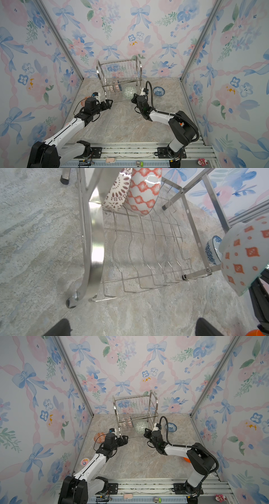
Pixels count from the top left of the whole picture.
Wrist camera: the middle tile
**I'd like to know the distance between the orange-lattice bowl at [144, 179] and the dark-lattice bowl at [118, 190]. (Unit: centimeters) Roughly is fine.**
They're about 5 cm apart.

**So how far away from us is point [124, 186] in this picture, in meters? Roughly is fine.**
I'd say 0.18 m.

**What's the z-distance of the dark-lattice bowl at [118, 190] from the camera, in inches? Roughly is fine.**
The depth is 7 in.

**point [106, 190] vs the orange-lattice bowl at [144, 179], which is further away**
The orange-lattice bowl at [144, 179] is further away.

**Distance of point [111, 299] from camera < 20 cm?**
no

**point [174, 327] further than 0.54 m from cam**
no

